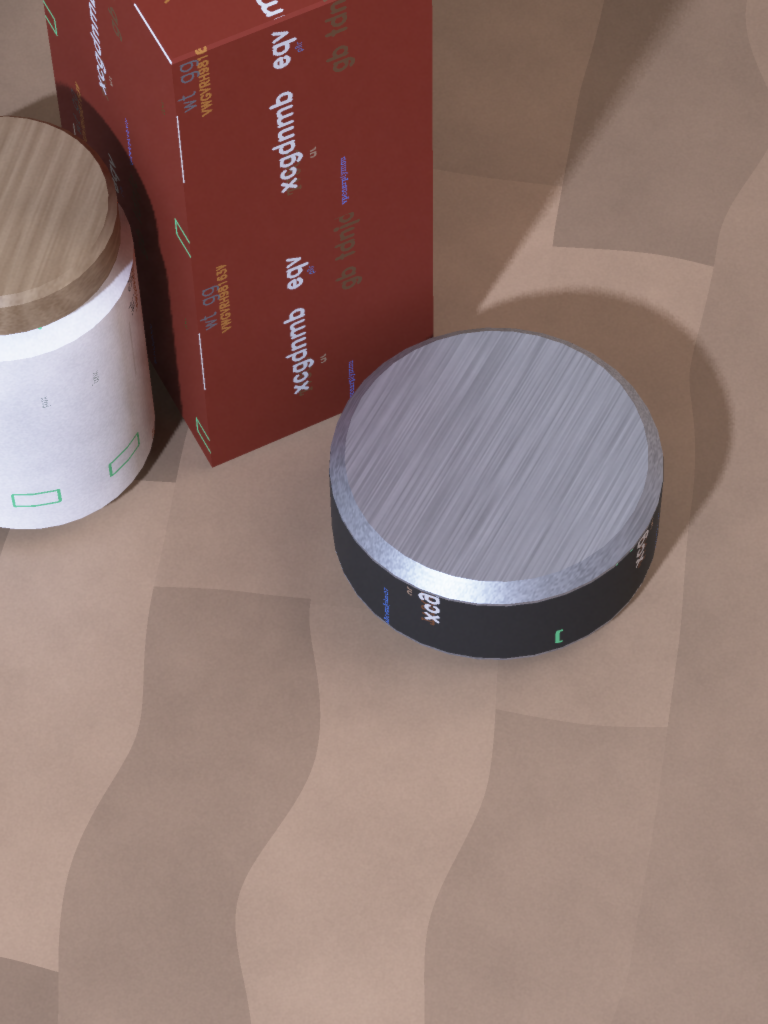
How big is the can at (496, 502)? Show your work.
Physical size ≈ 8.7 cm
Opposite edges: (496, 328), (496, 659)
Size in the image = 659 − 328 = 331 px
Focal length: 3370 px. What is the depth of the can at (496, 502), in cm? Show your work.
Depth = focal length × physical size / size in the image = 3370 × 8.7 / 331 = 88.6 cm
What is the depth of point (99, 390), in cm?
84.3
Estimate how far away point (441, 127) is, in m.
0.96
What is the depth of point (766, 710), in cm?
85.3
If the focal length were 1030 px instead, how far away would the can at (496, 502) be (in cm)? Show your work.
Depth = focal length × physical size / size in the image = 1030 × 8.7 / 331 = 27.1 cm
